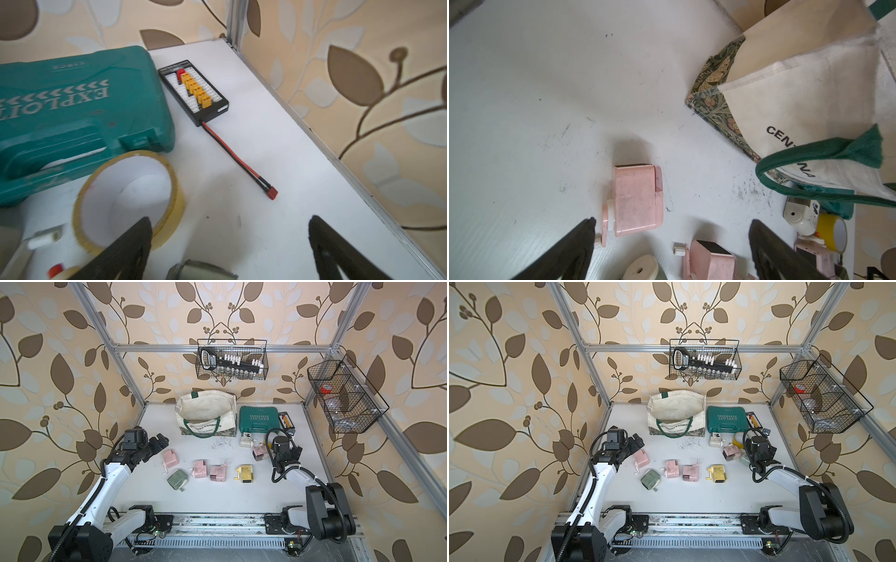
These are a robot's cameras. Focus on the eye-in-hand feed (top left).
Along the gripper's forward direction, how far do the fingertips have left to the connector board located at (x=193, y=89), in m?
0.223m
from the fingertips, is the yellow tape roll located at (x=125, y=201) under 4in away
nope
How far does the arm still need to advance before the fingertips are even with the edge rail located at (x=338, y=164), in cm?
16.3cm
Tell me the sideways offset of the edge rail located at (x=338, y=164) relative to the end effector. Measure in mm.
right by 197mm
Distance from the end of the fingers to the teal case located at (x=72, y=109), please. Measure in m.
0.223m
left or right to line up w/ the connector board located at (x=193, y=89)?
left
